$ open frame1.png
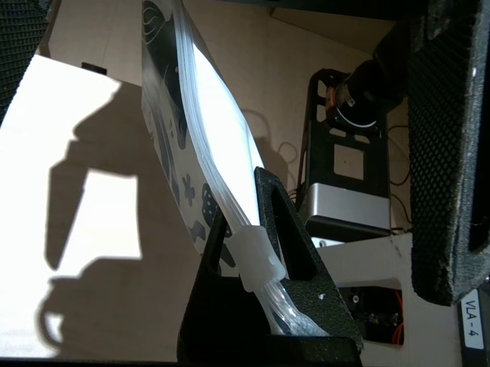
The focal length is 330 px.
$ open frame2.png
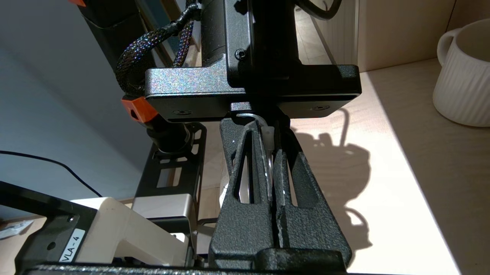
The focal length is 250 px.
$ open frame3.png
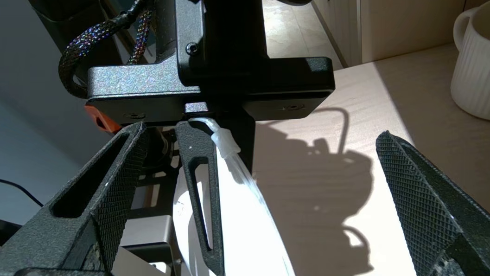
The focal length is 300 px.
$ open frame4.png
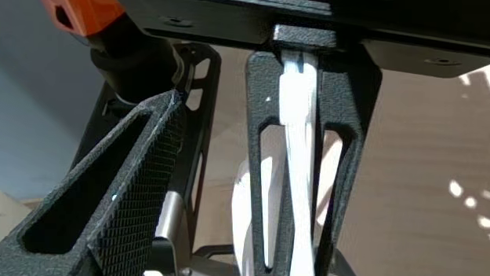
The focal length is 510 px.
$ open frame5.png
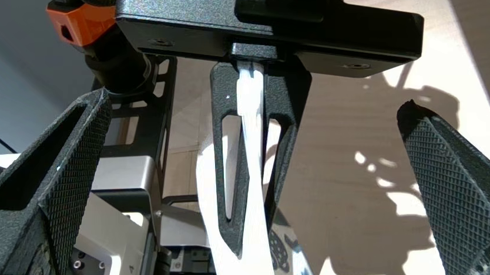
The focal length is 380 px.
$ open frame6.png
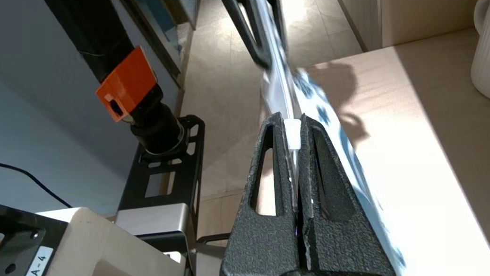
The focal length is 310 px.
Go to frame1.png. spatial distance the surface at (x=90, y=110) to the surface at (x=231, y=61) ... 1.154 meters
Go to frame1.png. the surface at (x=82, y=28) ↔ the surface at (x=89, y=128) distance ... 1.101 meters
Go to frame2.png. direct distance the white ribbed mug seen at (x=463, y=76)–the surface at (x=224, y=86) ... 0.303 meters
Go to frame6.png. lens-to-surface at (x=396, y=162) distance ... 0.314 meters
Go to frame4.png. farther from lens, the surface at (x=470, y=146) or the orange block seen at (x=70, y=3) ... the orange block seen at (x=70, y=3)
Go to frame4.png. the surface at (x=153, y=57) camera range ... 0.607 meters
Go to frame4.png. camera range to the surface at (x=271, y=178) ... 0.148 meters
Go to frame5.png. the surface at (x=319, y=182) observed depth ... 0.312 meters
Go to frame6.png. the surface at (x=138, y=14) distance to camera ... 1.674 meters
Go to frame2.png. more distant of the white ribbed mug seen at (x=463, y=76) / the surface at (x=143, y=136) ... the surface at (x=143, y=136)
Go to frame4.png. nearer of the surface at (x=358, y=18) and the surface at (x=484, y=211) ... the surface at (x=358, y=18)
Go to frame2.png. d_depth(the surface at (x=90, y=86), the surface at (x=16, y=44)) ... 0.187 meters
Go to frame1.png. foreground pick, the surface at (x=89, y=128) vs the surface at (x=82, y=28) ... the surface at (x=89, y=128)
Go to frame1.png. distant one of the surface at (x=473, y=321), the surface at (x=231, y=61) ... the surface at (x=231, y=61)
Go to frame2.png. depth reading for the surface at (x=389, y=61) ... 0.415 meters
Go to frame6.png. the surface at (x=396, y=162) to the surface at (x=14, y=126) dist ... 1.032 meters
